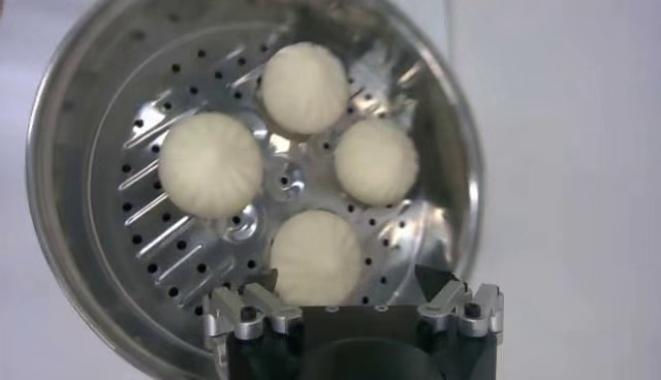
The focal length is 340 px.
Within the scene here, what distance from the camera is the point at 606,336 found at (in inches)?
14.15

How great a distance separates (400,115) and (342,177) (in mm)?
87

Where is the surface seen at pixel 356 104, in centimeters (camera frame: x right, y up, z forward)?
(2.2, 8.5, 31.6)

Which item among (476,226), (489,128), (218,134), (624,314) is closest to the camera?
(218,134)

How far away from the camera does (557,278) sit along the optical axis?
15.07 inches

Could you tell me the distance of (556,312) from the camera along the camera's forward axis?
37.4 cm

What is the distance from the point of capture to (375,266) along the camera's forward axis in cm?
29.9

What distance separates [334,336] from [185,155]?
0.149m

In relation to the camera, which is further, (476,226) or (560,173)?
(560,173)

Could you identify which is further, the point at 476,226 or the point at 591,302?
the point at 591,302

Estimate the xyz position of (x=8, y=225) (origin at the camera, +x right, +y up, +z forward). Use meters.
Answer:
(-0.276, -0.025, 0.286)

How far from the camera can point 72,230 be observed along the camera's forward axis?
7.58 inches

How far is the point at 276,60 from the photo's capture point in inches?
10.18

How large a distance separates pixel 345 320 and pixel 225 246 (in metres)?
0.139

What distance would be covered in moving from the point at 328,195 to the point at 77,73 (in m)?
0.188

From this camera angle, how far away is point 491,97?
0.479 m

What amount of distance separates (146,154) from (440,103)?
24.3cm

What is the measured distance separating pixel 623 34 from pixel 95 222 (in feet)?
1.980

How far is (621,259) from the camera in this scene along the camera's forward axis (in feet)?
1.229

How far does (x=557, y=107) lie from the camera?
410 millimetres

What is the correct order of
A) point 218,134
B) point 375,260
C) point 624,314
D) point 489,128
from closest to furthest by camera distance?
point 218,134
point 375,260
point 624,314
point 489,128

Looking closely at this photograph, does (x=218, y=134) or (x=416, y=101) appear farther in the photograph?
(x=416, y=101)

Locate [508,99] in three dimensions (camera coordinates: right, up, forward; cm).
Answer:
(24.0, 13.2, 46.2)
